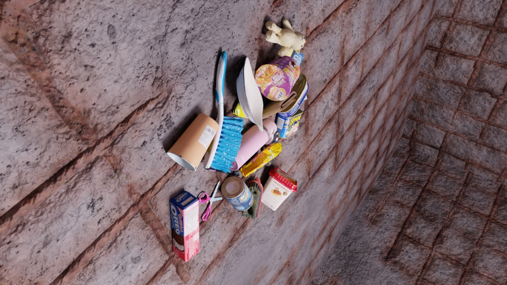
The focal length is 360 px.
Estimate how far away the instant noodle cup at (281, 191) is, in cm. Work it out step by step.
Edge pixels: (287, 174), (265, 205)
Real span across the line of sight ≈ 13.8 cm
Span in the image = √((287 - 265)² + (205 - 174)²) = 38 px
Distance from the camera = focal length · real span / span in the image = 360 · 13.8 / 38 = 130.7 cm
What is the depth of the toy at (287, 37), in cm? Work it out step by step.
Edge pixels: (265, 38), (305, 38)
Real span across the line of sight ≈ 11.2 cm
Span in the image = 305 - 265 = 40 px
Distance from the camera = focal length · real span / span in the image = 360 · 11.2 / 40 = 100.8 cm
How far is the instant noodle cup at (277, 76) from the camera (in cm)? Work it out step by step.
Edge pixels: (258, 87), (300, 69)
Real span across the line of sight ≈ 12.9 cm
Span in the image = √((300 - 258)² + (87 - 69)²) = 46 px
Distance from the camera = focal length · real span / span in the image = 360 · 12.9 / 46 = 101.0 cm
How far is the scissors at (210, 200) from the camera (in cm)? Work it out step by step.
Edge pixels: (218, 180), (203, 221)
Real span across the line of sight ≈ 12.9 cm
Span in the image = √((218 - 203)² + (221 - 180)²) = 44 px
Distance from the camera = focal length · real span / span in the image = 360 · 12.9 / 44 = 105.5 cm
